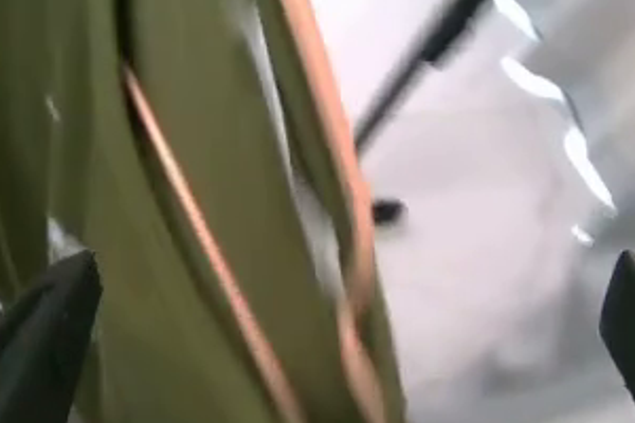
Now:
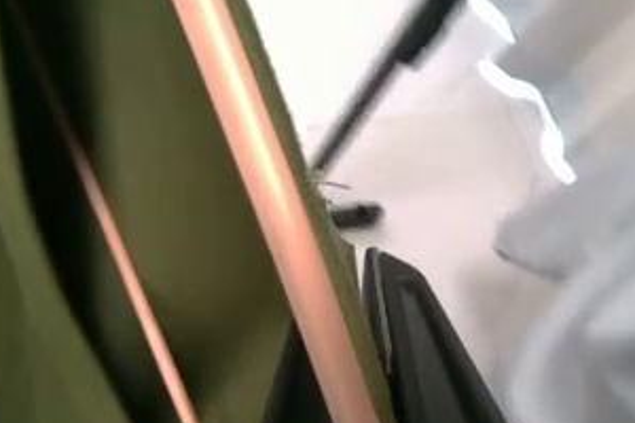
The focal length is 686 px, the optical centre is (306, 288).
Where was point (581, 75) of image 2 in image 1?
[605, 74]
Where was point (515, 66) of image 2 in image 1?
[539, 65]
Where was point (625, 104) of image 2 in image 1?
out of view
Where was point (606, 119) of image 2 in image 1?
[630, 119]
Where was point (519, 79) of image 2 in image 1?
[542, 77]
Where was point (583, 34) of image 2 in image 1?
[608, 34]
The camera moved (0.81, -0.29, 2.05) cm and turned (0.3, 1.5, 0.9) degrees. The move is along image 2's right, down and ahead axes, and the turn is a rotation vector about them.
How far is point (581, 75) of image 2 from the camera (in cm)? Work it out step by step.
In image 1: (605, 74)
Lens distortion: small
With the camera's turn undone = (605, 74) rotated by (-0.3, -1.5, -0.9) degrees = (580, 76)
Parallax in x = 580 - 581 = -1 px, too small to triangulate
Estimated depth ≈ 143.8 cm
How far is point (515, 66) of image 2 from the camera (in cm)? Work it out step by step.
In image 1: (539, 65)
Lens distortion: small
With the camera's turn undone = (539, 65) rotated by (-0.3, -1.5, -0.9) degrees = (515, 67)
Parallax in y = 67 - 66 = 1 px, too small to triangulate
Estimated depth ≈ 152.8 cm
